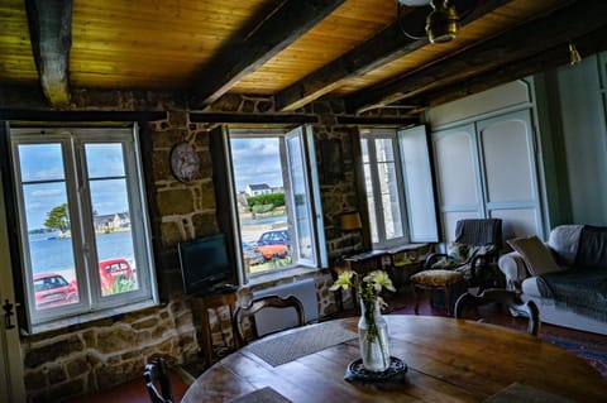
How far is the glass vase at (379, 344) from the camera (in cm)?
164.9
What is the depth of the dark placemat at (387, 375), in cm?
161.6
